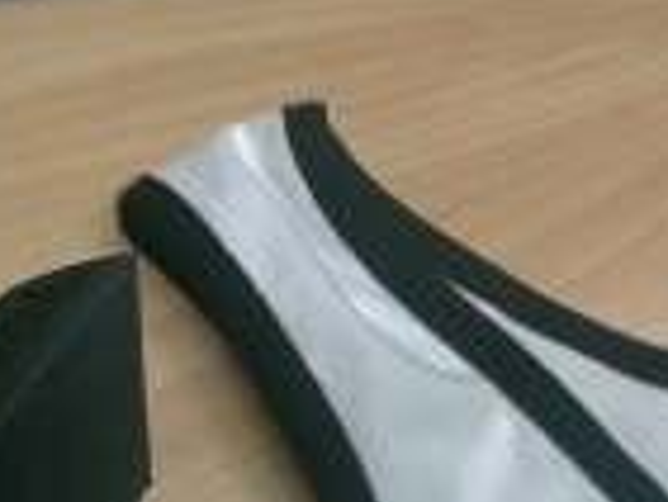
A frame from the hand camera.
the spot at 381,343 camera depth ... 20.0 centimetres
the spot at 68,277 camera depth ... 9.6 centimetres
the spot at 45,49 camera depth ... 25.0 centimetres
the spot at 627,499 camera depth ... 18.1 centimetres
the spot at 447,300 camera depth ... 20.3 centimetres
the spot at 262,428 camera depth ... 18.5 centimetres
